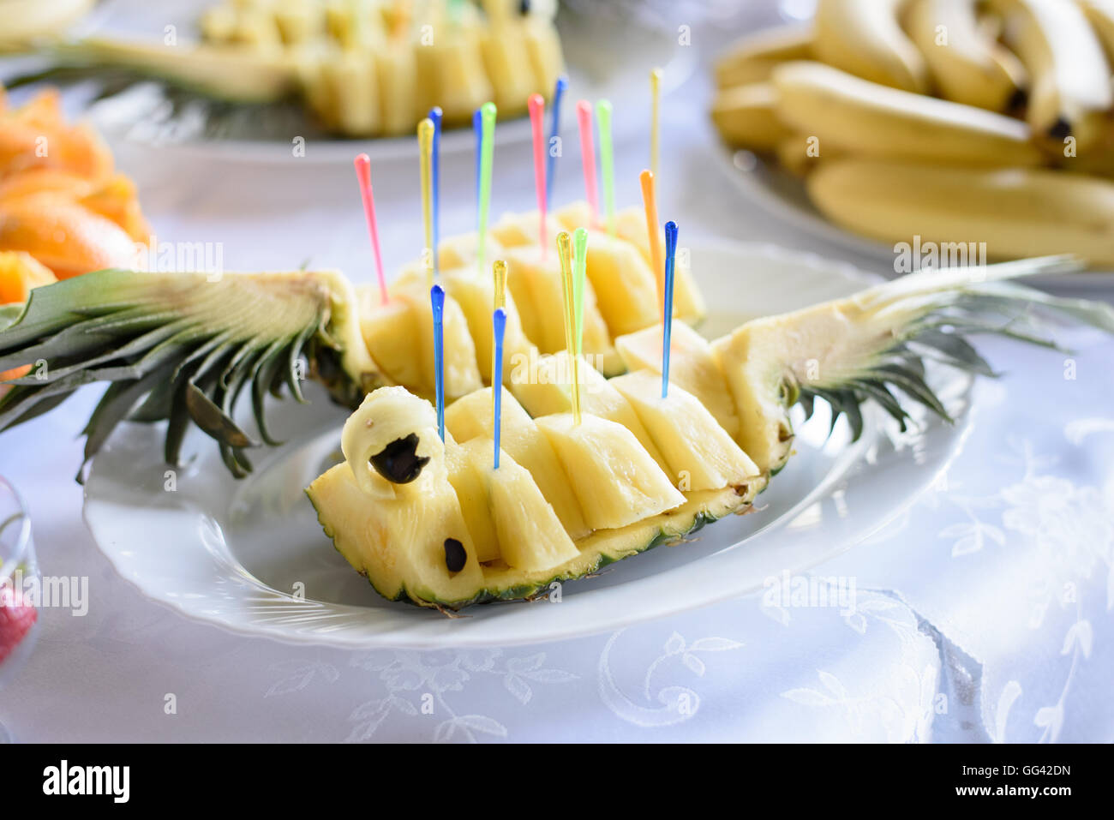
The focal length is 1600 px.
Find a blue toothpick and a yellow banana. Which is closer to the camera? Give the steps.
Blue toothpick: at (668, 308), depth ≈ 55.3 cm
Yellow banana: at (894, 121), depth ≈ 74.8 cm
Depths: 55.3 < 74.8
Closer to the camera: blue toothpick
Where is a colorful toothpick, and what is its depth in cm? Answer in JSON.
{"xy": [571, 318], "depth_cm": 53.8}
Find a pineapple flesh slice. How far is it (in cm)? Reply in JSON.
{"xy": [401, 537], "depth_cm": 51.3}
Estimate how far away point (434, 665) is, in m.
0.527
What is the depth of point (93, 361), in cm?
55.8
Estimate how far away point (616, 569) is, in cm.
55.0
